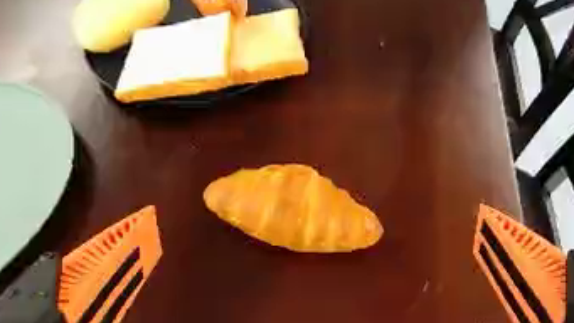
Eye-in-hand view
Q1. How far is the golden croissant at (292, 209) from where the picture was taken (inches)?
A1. ~11.6 inches

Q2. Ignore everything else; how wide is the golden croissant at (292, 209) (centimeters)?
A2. ~6.5 centimeters

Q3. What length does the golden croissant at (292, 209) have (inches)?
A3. ~4.9 inches

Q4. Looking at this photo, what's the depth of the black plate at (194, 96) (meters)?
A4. ~0.404 meters

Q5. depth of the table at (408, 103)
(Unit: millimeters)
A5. ~416 millimeters

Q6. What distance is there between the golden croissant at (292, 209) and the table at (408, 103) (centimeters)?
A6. ~18.7 centimeters

